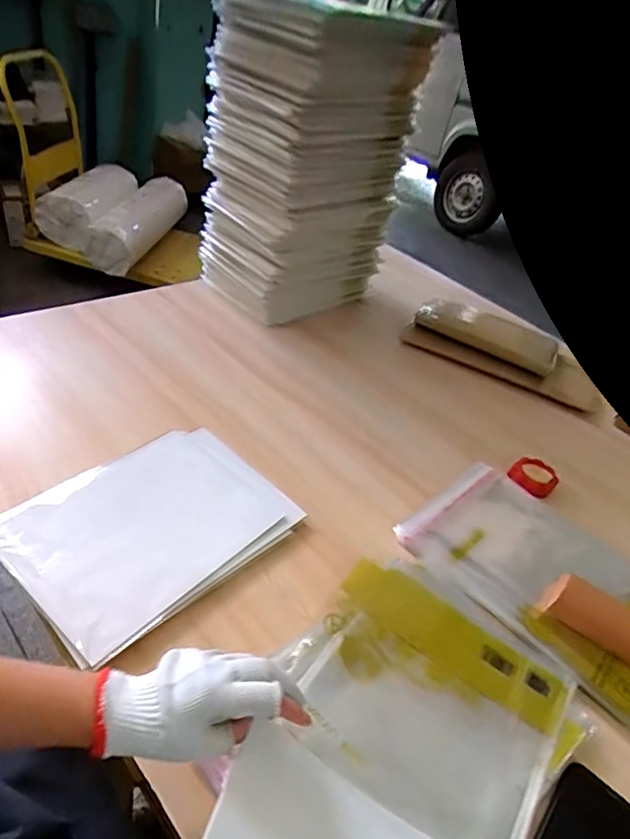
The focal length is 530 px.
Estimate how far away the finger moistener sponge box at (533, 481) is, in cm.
80.9
